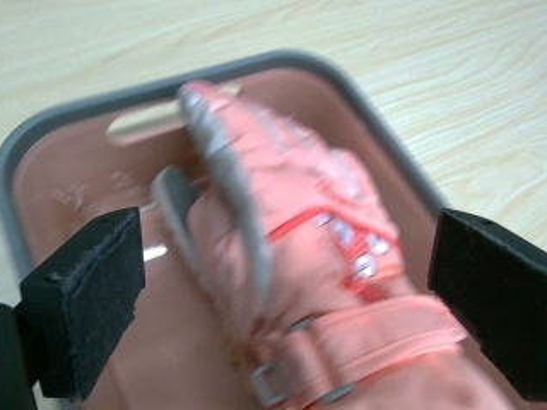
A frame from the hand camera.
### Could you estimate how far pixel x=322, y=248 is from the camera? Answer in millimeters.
168

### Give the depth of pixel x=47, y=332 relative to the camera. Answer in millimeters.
62

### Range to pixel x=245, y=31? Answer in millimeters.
356

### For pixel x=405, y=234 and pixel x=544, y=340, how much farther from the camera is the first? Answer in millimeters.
151

